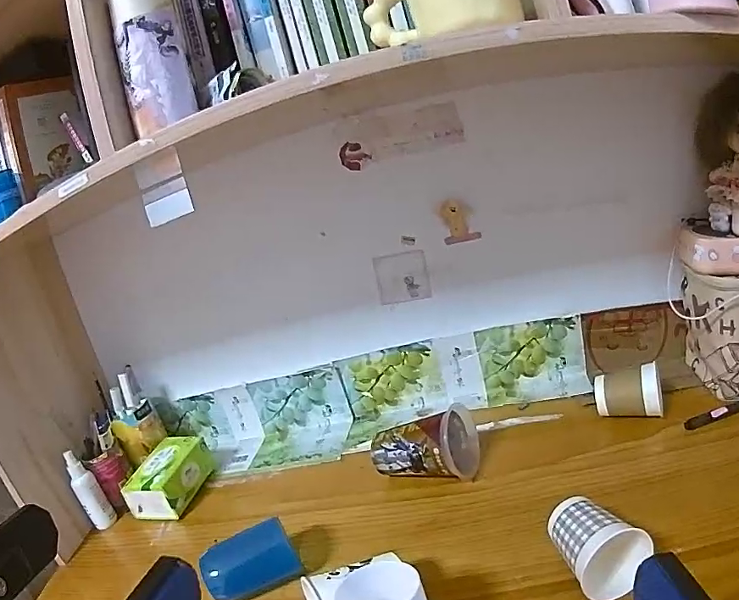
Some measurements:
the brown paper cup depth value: 566 millimeters.
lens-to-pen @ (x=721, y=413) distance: 517 millimeters.
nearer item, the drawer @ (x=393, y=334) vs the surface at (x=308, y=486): Not in view.
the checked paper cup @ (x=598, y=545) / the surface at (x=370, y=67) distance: 399 millimeters.
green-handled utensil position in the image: No green-handled utensil in view.
